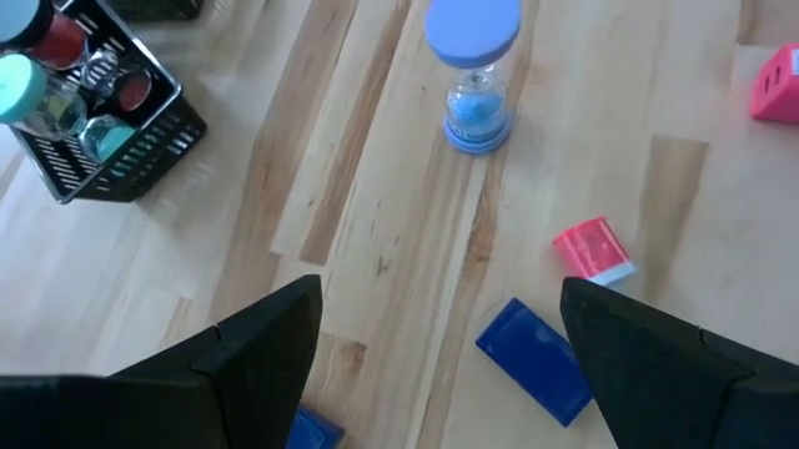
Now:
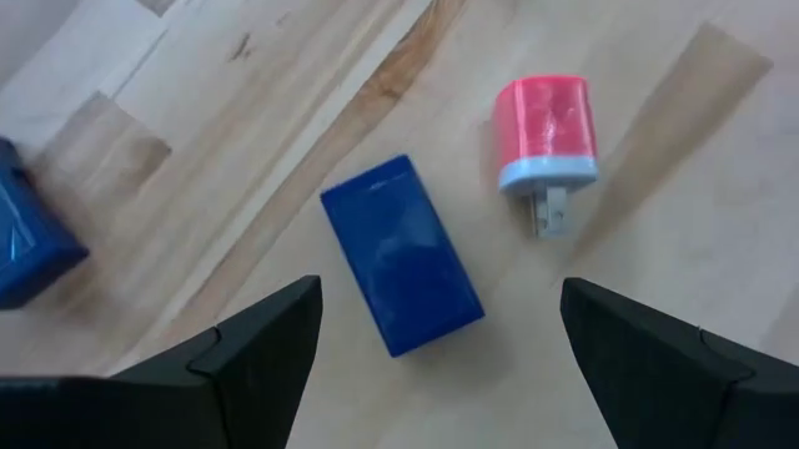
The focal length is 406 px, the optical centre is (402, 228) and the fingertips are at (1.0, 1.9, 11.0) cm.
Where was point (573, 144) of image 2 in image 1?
[613, 258]
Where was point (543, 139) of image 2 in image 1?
[595, 263]
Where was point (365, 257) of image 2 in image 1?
[523, 373]
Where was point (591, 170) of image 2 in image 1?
[632, 269]
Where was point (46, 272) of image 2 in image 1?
out of view
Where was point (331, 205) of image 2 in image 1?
[486, 346]
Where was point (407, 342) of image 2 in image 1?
[568, 416]
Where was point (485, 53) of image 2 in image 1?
[528, 210]
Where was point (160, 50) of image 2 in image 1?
[332, 286]
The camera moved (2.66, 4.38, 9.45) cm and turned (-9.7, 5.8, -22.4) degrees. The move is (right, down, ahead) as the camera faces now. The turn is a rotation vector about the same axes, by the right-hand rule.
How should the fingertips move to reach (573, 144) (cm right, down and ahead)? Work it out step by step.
Same point in image 1: (613, 258)
Lens distortion: small
With the camera's turn undone = (613, 258) rotated by (9.7, -5.8, 22.4) degrees = (549, 257)
Shift in y = 257 − 144 = 113 px
Pixels from centre = 257 − 228 = 29 px
Depth = (focal length × move down − pixels from centre × move ahead) ÷ shift = (406 × 4.38 − 29 × 9.45) ÷ 113 = (1778.28 − 274.05) ÷ 113 = 1504.23 ÷ 113 = 13.3 cm
Right of the camera = (x − centre x) × depth ÷ focal length = (573 − 402) × 13.3 ÷ 406 = 5.6 cm
Down from the camera = (y − centre y) × depth ÷ focal length = (144 − 228) × 13.3 ÷ 406 = -2.8 cm
From the fingertips = (right, down, depth) − fingertips = (5.6, -2.8, 13.3) − (1.0, 1.9, 11.0) = (4.6, -4.7, 2.3) cm
Between the fingers? no
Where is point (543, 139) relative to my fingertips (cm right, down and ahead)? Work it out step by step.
Same point in image 1: (595, 263)
Lens distortion: small
With the camera's turn undone = (595, 263) rotated by (9.7, -5.8, 22.4) degrees = (532, 255)
Shift in y = 255 − 139 = 116 px
Pixels from centre = 255 − 228 = 27 px
Depth = (focal length × move down − pixels from centre × move ahead) ÷ shift = (406 × 4.38 − 27 × 9.45) ÷ 116 = (1778.28 − 255.15) ÷ 116 = 1523.13 ÷ 116 = 13.1 cm
Right of the camera = (x − centre x) × depth ÷ focal length = (543 − 402) × 13.1 ÷ 406 = 4.5 cm
Down from the camera = (y − centre y) × depth ÷ focal length = (139 − 228) × 13.1 ÷ 406 = -2.9 cm
From the fingertips = (right, down, depth) − fingertips = (4.5, -2.9, 13.1) − (1.0, 1.9, 11.0) = (3.5, -4.8, 2.1) cm
Between the fingers? no
